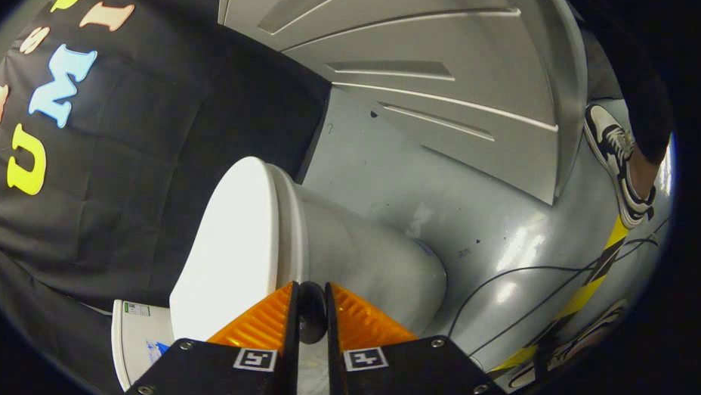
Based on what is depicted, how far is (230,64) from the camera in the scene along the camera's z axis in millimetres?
742

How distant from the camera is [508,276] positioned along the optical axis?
1.179 ft

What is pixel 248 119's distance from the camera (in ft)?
2.847

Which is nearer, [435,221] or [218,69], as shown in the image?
[435,221]

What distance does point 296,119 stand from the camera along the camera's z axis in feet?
3.284

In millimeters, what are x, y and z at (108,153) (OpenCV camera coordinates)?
(-878, -166, 566)

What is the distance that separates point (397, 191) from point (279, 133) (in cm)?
61.5

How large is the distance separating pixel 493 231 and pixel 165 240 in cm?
110.8

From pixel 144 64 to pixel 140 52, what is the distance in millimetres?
71

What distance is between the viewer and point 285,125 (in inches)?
38.38

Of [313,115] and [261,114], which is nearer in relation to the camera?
[261,114]

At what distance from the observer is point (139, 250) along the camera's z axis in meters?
0.734

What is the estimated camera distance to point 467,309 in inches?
15.47

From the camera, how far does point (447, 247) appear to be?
491 millimetres

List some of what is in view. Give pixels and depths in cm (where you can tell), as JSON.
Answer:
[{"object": "grey-white bowl", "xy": [370, 267]}, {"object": "glossy grey floor", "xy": [432, 202], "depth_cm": 54.4}, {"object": "cistern", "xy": [140, 345]}, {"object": "yellow-black tape strip", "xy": [590, 285]}, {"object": "grey panelled door", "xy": [417, 50]}]

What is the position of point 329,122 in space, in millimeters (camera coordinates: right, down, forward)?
(-78, -343, 944)

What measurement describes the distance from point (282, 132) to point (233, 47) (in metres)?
0.474
